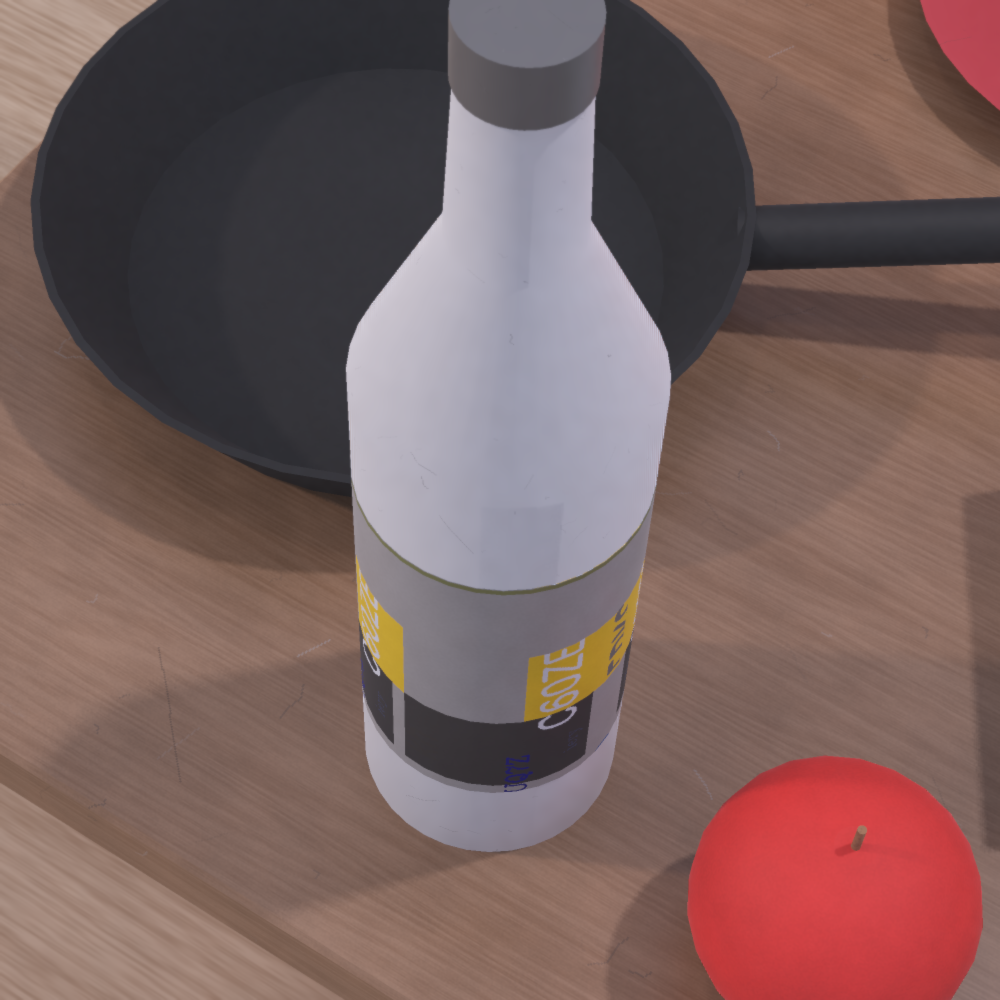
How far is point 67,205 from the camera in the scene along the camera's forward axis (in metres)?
0.737

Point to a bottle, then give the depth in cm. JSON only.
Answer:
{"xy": [504, 454], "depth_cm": 48.6}

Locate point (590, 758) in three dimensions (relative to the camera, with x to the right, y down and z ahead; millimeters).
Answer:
(26, 73, 625)

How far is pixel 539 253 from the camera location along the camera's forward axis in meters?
0.455

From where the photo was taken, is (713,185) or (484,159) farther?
(713,185)

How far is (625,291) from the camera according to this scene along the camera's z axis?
49.1 centimetres

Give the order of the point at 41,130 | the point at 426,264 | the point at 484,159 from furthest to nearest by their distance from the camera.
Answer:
the point at 41,130 → the point at 426,264 → the point at 484,159

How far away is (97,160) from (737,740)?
0.973ft

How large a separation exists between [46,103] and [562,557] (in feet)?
5.067

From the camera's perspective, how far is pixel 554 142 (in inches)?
16.94

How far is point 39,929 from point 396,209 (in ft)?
2.952

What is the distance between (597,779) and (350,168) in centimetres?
25.9

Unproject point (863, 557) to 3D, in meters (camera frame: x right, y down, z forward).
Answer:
(0.117, 0.019, 0.709)

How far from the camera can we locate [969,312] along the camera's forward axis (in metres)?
0.766

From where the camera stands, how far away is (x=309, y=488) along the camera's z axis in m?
0.711

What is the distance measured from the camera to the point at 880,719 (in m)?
0.677

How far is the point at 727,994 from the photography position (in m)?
0.592

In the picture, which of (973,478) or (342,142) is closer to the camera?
(973,478)
